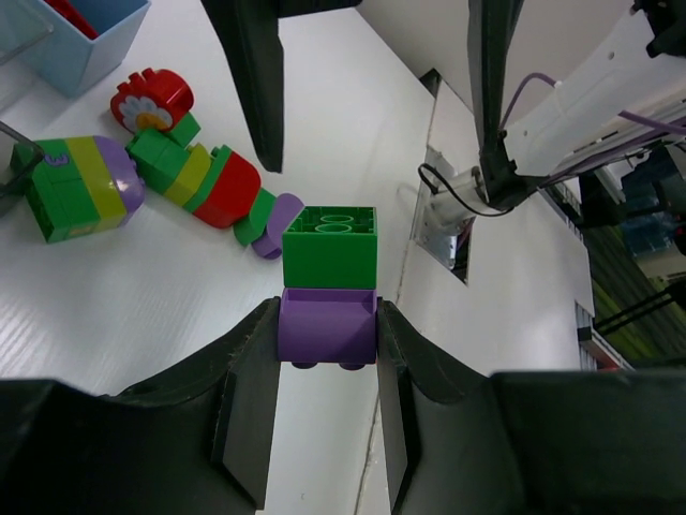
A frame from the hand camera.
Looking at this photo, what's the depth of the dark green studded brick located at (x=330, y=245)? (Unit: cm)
Around 14 cm.
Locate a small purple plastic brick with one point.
(x=328, y=326)
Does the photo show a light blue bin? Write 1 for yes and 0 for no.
1
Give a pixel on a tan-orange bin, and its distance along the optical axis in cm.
I don't see a tan-orange bin.
